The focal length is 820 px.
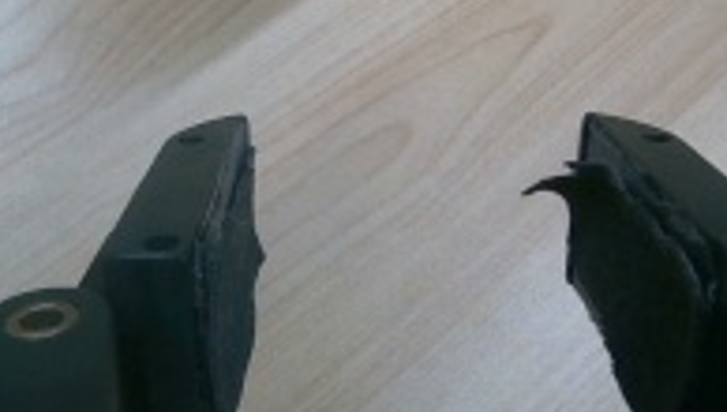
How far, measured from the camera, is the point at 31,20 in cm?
18.7

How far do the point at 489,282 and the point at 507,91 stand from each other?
49 millimetres

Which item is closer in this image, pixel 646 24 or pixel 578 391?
pixel 578 391

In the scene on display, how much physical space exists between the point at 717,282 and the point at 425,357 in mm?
116

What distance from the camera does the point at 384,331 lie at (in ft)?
0.620

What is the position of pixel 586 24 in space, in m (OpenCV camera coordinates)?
(0.059, -0.048, 0.216)

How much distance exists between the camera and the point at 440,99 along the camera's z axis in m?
0.203

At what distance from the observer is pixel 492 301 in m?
0.195

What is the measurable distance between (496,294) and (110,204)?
0.303ft

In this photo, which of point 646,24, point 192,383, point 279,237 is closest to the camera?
point 192,383

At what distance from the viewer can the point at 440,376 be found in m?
0.189

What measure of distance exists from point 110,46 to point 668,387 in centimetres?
14.9

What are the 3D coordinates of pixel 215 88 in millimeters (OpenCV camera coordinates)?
(-35, -28, 192)

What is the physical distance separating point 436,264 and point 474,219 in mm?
15

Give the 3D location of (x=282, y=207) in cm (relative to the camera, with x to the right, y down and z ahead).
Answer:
(-1.9, 0.0, 19.0)

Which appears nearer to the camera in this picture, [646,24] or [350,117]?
[350,117]

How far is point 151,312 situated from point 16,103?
0.122 m

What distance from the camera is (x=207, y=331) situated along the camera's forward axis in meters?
0.082

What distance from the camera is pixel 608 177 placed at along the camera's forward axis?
102mm

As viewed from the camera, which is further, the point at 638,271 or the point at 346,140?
the point at 346,140

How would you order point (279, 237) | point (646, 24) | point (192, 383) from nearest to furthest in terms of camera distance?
1. point (192, 383)
2. point (279, 237)
3. point (646, 24)

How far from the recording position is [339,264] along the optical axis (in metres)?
0.190

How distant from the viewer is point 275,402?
181mm
